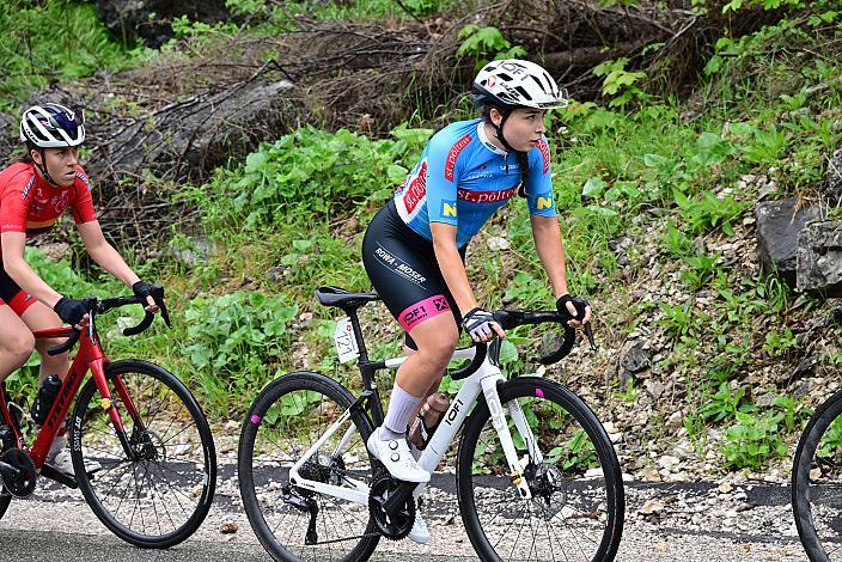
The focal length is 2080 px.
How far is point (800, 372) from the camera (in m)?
12.547
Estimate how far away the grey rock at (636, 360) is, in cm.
1348.4
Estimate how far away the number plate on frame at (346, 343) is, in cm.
958.6
